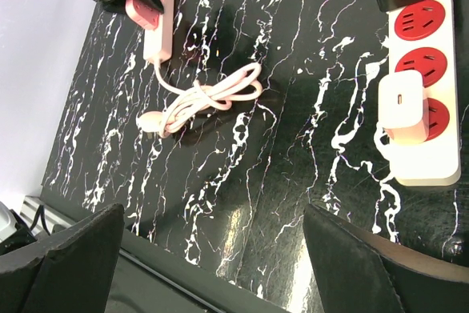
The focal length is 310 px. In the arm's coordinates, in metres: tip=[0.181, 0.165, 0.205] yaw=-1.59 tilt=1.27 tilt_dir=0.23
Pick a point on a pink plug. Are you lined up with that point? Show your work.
Pink plug: at (138, 12)
Where the gripper would land if it went straight down: (345, 241)
Gap right in the image ≈ -0.238 m
Gap up in the image ≈ 0.356 m
Image right, in the arm's axes = (cos(yaw), sin(yaw)) = (cos(-1.59), sin(-1.59)) = (-0.019, -1.000)
Image up, in the arm's axes = (-sin(yaw), cos(yaw)) = (1.000, -0.019)
Move = gap right · image right + gap up · image up = -0.238 · (-0.019, -1.000) + 0.356 · (1.000, -0.019) = (0.361, 0.231) m
Target = tip + move = (0.181, 0.165) + (0.361, 0.231) = (0.542, 0.396) m
Distance to move = √(0.361² + 0.231²) = 0.429 m
Lined up (within 0.02 m)? 0.429 ≥ 0.02, so no
